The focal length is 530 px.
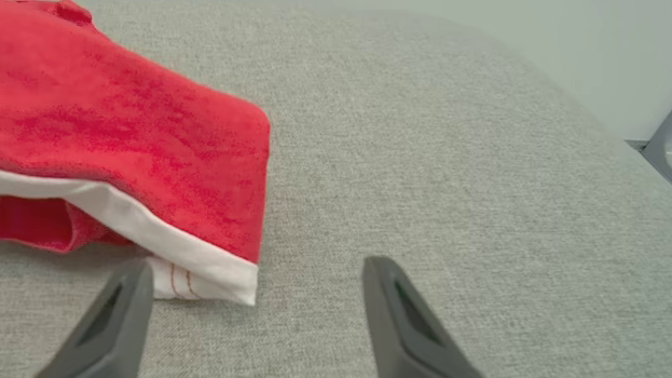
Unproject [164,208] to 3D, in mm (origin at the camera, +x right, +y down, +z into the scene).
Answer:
(-46, 5, 139)

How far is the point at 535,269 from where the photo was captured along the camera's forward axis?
0.21m

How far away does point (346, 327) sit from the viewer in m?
0.17

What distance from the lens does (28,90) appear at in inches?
5.24

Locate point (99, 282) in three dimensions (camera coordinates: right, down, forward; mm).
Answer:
(-73, 29, 156)

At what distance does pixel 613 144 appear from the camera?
0.32 m

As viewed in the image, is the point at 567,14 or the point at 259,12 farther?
the point at 567,14

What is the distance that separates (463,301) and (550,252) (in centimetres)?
5.3

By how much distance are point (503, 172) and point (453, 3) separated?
52.7cm

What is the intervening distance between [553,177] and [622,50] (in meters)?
0.67

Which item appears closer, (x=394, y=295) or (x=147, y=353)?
(x=394, y=295)

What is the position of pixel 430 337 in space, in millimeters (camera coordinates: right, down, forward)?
(15, 24, 90)

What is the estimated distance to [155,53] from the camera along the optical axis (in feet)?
0.90

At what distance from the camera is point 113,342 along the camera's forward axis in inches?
3.07

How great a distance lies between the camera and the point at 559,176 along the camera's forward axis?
27.0 centimetres

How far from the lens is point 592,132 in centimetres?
32.5

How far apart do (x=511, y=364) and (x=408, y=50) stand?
225 millimetres

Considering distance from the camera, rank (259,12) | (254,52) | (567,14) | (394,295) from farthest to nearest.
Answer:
(567,14) > (259,12) > (254,52) > (394,295)

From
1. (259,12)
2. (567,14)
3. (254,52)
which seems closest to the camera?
(254,52)

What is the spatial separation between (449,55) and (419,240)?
187 mm

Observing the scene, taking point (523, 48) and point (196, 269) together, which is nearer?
point (196, 269)

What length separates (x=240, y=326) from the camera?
0.16 meters

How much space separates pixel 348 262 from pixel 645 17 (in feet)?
2.57
